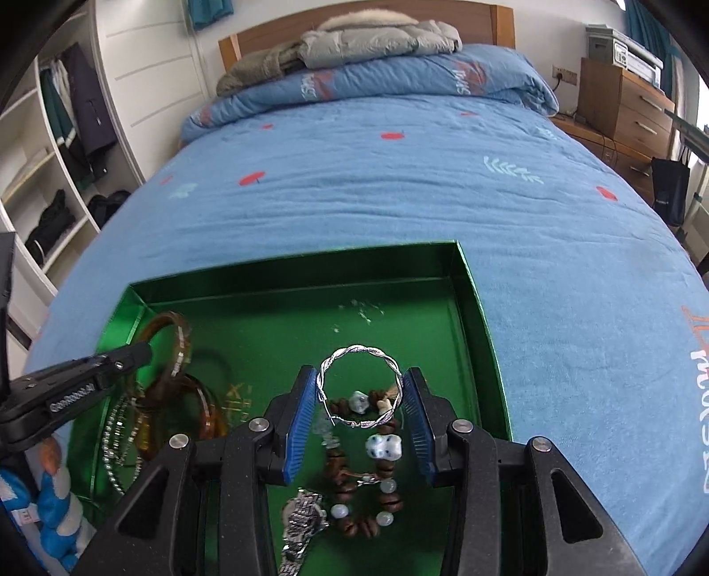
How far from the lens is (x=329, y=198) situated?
0.291 meters

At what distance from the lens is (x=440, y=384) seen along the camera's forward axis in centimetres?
14.5

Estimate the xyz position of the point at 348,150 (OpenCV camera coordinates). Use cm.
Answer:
(-2.1, -24.3, 39.0)

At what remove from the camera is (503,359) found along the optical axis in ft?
0.488

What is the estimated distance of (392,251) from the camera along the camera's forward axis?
0.573 feet

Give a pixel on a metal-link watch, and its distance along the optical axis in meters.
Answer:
[304,523], 0.094 meters

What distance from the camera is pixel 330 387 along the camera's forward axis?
152 mm

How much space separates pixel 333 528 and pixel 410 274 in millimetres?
164

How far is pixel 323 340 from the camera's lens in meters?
0.172

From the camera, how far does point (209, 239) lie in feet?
0.900

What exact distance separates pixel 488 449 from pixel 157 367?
23.0 cm

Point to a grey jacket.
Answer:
(377, 44)

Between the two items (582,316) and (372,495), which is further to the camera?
(582,316)

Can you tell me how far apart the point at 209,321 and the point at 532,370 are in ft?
0.768

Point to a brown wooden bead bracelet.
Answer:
(355,479)

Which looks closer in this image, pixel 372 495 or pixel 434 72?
pixel 372 495

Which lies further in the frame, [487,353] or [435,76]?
[435,76]

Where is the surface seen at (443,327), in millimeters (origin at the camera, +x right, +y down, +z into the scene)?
(52, 16, 167)

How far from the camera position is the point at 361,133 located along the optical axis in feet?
1.472

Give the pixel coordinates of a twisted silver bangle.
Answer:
(361, 386)

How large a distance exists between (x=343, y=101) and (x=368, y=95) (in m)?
0.093
